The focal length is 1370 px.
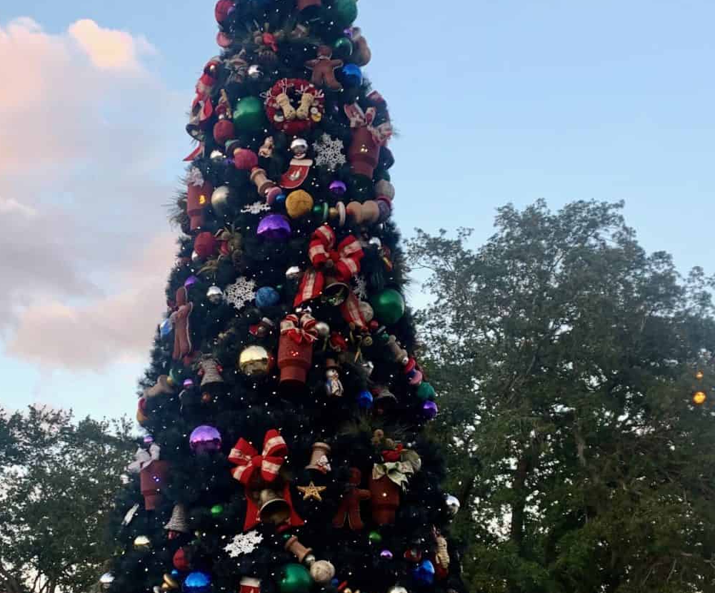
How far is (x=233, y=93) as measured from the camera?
1049cm

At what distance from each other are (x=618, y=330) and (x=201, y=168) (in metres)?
18.4

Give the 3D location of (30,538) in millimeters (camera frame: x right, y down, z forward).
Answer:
(-8532, 6315, 35418)

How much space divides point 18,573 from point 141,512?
27.2m

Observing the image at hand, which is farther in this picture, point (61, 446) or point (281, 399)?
point (61, 446)

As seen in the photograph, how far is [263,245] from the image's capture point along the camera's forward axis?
32.8ft

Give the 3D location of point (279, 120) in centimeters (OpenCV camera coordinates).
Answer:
(-59, -133, 1032)

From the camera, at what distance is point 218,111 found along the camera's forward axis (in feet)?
34.9

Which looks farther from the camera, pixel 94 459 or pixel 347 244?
pixel 94 459

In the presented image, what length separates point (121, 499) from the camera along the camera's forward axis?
1063 centimetres

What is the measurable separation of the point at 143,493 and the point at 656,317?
1997 cm

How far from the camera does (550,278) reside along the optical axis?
2876 cm

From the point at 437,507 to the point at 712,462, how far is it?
703 inches

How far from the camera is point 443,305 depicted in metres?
29.4

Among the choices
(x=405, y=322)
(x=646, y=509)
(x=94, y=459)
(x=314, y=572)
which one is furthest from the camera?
(x=94, y=459)

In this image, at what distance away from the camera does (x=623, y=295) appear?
1115 inches

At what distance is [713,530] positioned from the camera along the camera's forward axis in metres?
26.3

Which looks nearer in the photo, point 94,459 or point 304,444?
point 304,444

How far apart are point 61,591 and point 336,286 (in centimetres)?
2816

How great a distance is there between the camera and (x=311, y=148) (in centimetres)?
1026

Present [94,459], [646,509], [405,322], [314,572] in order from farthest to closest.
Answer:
[94,459]
[646,509]
[405,322]
[314,572]

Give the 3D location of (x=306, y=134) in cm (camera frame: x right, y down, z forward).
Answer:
(-39, -122, 1031)

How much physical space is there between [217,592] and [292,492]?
2.76 ft
